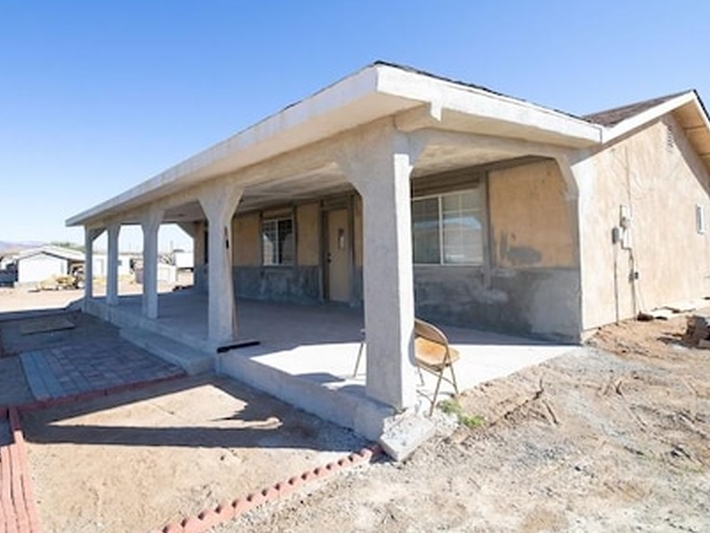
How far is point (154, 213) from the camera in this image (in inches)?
358

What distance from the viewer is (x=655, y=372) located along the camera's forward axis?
5.96 meters

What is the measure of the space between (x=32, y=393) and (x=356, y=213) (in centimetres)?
722

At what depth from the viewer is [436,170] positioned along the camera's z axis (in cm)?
817

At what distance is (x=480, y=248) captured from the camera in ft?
26.3

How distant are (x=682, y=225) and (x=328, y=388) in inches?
366

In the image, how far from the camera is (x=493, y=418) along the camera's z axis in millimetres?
4612

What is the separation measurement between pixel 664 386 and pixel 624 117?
4.62m

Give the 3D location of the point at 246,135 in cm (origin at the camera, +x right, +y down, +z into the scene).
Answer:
(-131, -157, 497)

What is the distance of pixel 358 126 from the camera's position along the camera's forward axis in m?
4.42

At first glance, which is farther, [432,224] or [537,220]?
[432,224]

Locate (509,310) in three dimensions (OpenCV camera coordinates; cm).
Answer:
(248, 69, 777)

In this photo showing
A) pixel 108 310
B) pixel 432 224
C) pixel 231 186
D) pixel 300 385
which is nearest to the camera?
pixel 300 385

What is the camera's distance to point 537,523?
3.10m

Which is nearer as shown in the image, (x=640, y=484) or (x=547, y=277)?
(x=640, y=484)

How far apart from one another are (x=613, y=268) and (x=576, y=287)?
1.26 meters

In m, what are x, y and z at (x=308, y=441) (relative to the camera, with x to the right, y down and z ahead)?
(-0.48, 1.67, 4.36)

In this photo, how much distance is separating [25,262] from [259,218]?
2663 centimetres

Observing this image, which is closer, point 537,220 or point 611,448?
point 611,448

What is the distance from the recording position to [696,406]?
4935mm

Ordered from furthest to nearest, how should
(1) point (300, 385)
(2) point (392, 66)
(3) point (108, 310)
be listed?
(3) point (108, 310)
(1) point (300, 385)
(2) point (392, 66)

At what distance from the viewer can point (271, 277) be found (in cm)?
1332

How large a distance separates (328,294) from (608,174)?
22.3 feet
